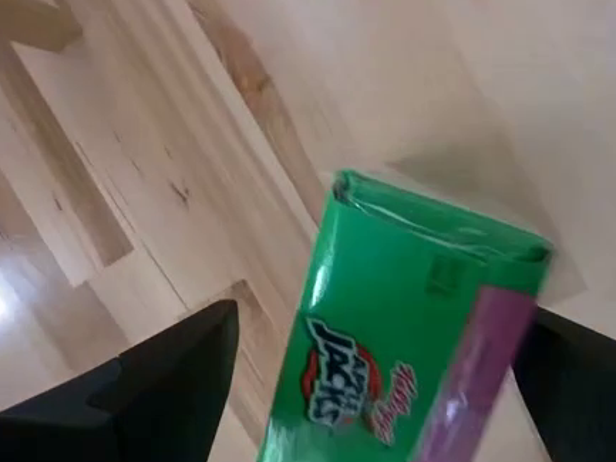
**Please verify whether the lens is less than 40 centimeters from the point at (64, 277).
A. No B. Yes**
B

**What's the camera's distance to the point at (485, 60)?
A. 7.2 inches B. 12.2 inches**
A

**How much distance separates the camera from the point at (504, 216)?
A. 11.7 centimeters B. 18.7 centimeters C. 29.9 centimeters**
B

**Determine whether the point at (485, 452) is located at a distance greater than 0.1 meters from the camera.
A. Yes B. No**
A

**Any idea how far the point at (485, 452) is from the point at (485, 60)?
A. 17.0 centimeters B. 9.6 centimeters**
A

